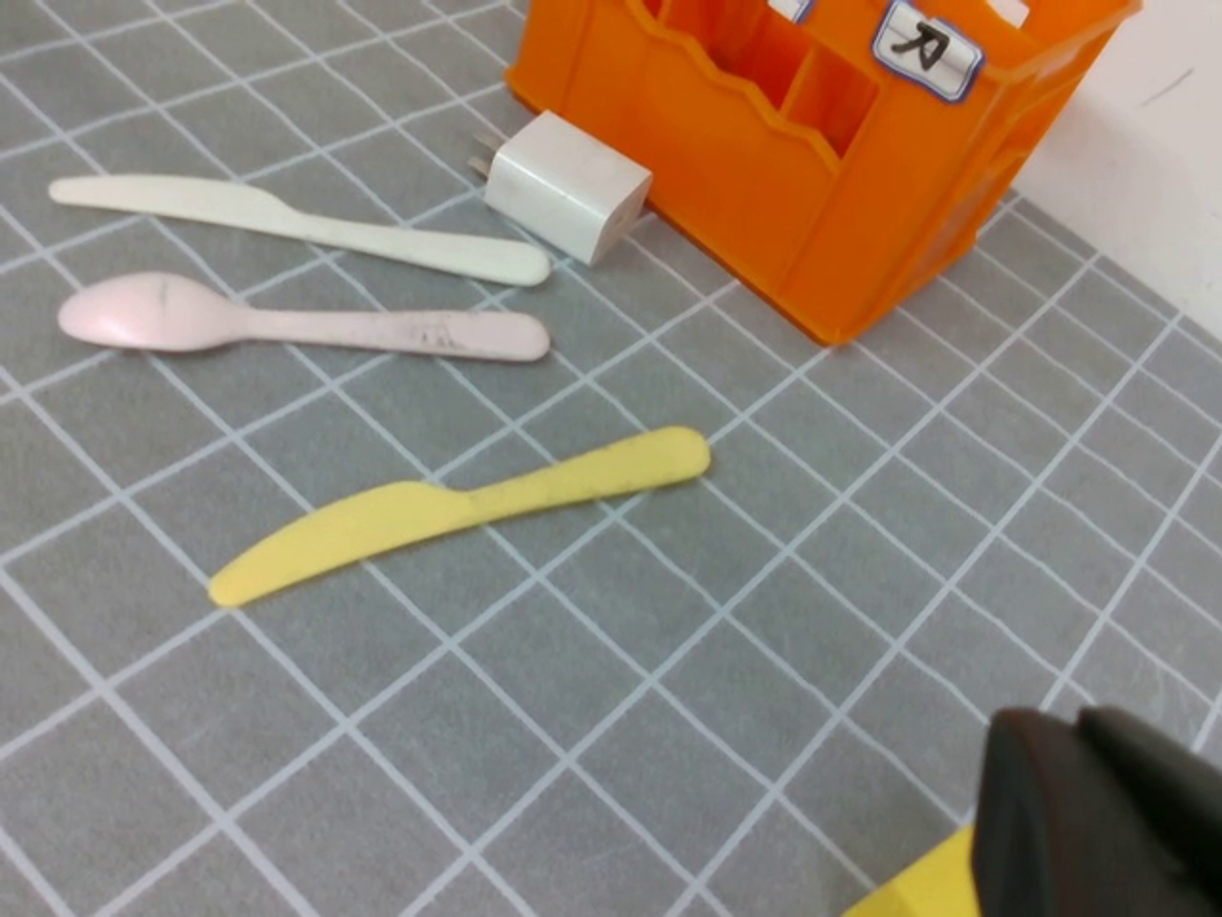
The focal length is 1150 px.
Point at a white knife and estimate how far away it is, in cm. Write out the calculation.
Location: (231, 205)
Opposite edges: (65, 178), (548, 266)
Size in pixels = √((548 − 65)² + (266 − 178)²) = 491 px
True size ≈ 17.6 cm
Depth = focal length × true size / size in pixels = 1150 × 17.6 / 491 = 41.2 cm
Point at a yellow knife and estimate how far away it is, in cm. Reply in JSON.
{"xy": [388, 516], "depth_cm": 36.4}
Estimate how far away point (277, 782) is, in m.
0.307
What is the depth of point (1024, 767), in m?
0.103
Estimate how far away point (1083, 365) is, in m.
0.532
